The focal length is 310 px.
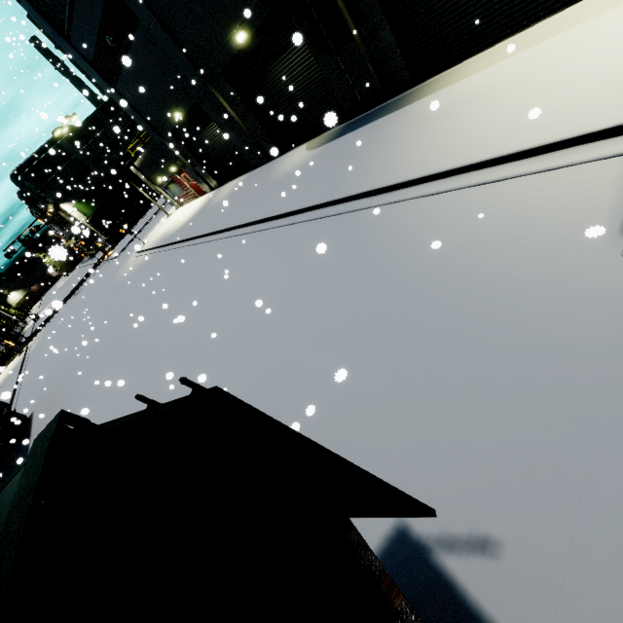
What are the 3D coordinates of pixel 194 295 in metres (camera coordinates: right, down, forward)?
(-4.82, -0.66, 12.80)

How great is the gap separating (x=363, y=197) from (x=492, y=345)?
5.78 m

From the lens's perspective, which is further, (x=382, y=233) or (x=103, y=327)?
(x=103, y=327)

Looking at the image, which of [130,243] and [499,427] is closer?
[499,427]

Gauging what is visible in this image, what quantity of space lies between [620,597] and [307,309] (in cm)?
589

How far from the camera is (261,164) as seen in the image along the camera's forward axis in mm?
18156

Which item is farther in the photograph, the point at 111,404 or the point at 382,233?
the point at 111,404

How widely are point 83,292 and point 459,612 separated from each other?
164ft

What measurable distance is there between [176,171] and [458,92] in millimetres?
22208

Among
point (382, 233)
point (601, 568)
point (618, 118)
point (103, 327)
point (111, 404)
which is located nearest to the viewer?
point (601, 568)

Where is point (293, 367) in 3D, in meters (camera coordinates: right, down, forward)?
(-0.37, 1.14, 6.32)

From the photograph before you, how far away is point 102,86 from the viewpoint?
63.7 feet

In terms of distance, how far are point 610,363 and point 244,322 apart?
7.42 metres

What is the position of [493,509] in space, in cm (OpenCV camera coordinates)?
(183, 200, 315)

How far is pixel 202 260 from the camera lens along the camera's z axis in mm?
15070

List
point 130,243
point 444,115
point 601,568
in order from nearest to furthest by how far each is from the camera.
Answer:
point 601,568, point 444,115, point 130,243

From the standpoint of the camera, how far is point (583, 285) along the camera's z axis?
3.86m

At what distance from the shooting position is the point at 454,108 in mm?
8023

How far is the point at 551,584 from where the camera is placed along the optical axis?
2.63 metres

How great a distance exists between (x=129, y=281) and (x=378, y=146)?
21890mm

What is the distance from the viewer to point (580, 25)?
6.73 m

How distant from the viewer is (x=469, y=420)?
12.3 ft

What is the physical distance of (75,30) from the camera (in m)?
16.8
